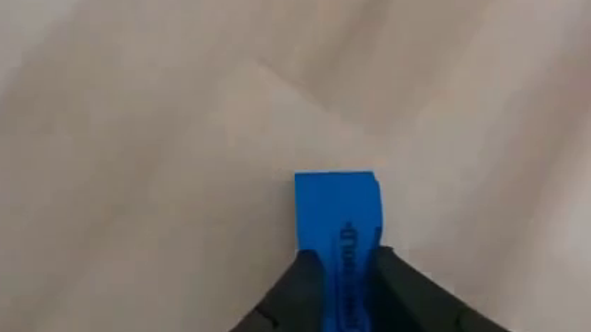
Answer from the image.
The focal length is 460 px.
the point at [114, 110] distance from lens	12.6 cm
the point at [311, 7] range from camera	13.5 cm
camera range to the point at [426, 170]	12.7 cm
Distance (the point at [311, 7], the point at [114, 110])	6.3 cm
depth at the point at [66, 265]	11.7 cm
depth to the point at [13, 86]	12.6 cm
